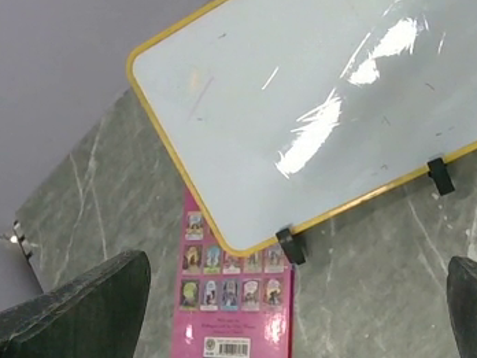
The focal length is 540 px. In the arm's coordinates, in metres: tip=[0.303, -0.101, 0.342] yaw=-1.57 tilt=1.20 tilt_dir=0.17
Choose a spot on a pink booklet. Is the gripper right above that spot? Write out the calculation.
Pink booklet: pixel (235, 299)
Where the gripper would land: (473, 330)
Gap right in the image ~ -0.223 m
Gap up in the image ~ 0.033 m
Image right, in the arm's axes = (cos(yaw), sin(yaw)) = (cos(-1.57), sin(-1.57)) = (0.001, -1.000)
Image up, in the arm's axes = (-sin(yaw), cos(yaw)) = (1.000, 0.001)
Move = gap right * image right + gap up * image up = -0.223 * (0.001, -1.000) + 0.033 * (1.000, 0.001) = (0.033, 0.223) m
New position = tip + move = (0.303, -0.101) + (0.033, 0.223) = (0.336, 0.122) m
Length of the move = sqrt(0.033**2 + 0.223**2) = 0.225 m
Lined up (within 0.02 m)? 0.225 >= 0.02, so no
